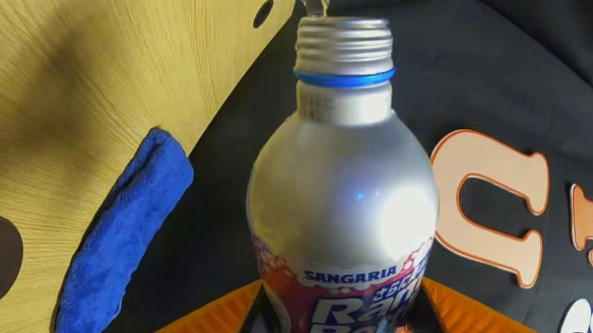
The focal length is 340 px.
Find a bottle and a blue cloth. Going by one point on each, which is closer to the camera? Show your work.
Bottle: at (341, 202), depth ≈ 8.4 cm
Blue cloth: at (156, 177), depth ≈ 36.4 cm
Compare the depths: 8.4 < 36.4
Closer: bottle
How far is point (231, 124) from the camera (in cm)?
53.4
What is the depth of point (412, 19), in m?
0.676
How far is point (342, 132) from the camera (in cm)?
8.8
